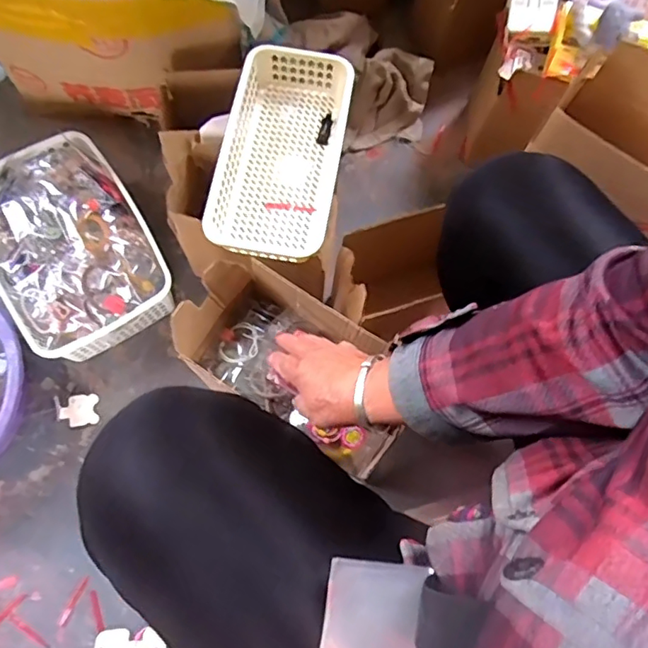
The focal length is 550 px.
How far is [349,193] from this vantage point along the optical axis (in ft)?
2.925

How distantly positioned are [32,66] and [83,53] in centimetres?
9.9

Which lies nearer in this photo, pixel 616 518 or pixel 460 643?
pixel 616 518

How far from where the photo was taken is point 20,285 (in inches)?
27.56

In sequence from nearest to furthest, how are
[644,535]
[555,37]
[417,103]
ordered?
1. [644,535]
2. [555,37]
3. [417,103]

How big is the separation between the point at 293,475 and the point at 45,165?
64.2 centimetres

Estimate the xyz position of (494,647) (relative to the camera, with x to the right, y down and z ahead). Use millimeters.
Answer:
(68, 129, 218)

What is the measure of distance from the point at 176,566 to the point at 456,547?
0.506ft

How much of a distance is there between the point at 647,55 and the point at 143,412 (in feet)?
1.732

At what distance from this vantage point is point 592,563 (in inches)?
7.79

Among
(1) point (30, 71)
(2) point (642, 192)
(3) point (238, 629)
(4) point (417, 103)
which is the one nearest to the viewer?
(3) point (238, 629)

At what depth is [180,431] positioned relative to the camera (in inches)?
12.80

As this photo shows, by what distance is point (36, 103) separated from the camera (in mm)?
858

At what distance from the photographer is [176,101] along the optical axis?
2.426ft

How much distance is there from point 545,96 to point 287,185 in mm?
348

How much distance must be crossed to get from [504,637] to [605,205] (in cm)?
31.8

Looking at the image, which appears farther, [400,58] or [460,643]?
[400,58]

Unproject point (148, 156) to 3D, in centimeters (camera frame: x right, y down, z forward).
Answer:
(-28.2, -26.9, 87.7)

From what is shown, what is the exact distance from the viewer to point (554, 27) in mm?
692

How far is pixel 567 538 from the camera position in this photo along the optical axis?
23.3 cm

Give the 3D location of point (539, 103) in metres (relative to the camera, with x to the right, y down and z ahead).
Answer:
(0.277, -0.283, 0.701)

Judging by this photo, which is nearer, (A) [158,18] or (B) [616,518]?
(B) [616,518]

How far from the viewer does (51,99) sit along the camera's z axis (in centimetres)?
82.4
